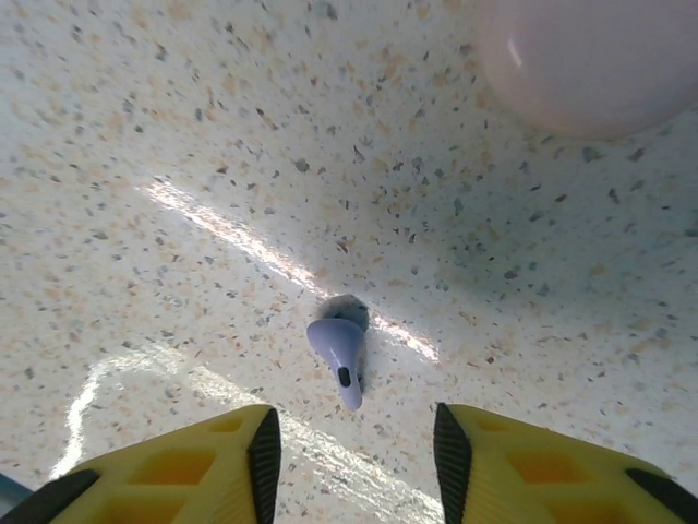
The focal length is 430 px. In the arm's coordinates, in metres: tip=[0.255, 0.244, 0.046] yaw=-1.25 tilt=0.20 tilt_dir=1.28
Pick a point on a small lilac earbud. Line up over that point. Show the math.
Small lilac earbud: at (335, 338)
Where the gripper would land: (376, 339)
Error right in the image ≈ -0.010 m
Error up in the image ≈ 0.004 m
Image right, in the arm's axes = (cos(yaw), sin(yaw)) = (cos(-1.25), sin(-1.25)) = (0.315, -0.949)
Image up, in the arm's axes = (-sin(yaw), cos(yaw)) = (0.949, 0.315)
Move = error right × image right + error up × image up = -0.010 × (0.315, -0.949) + 0.004 × (0.949, 0.315) = (0.001, 0.011) m
Target = tip + move = (0.255, 0.244) + (0.001, 0.011) = (0.256, 0.255) m
Distance to move = √(0.001² + 0.011²) = 0.011 m
Lined up before moving (within 0.02 m)? 0.011 < 0.02, so yes
